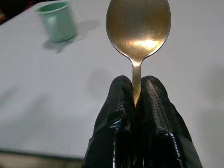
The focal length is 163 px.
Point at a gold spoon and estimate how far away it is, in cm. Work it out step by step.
Position in the image: (138, 19)
Edges: (109, 40), (166, 40)
Apparent size = 166 − 109 = 57 px
Physical size ≈ 3.9 cm
Depth = focal length × physical size ÷ apparent size = 163 × 3.9 ÷ 57 = 11.2 cm
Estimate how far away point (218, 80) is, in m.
0.241
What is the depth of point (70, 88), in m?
0.272
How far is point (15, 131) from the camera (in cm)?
22.4
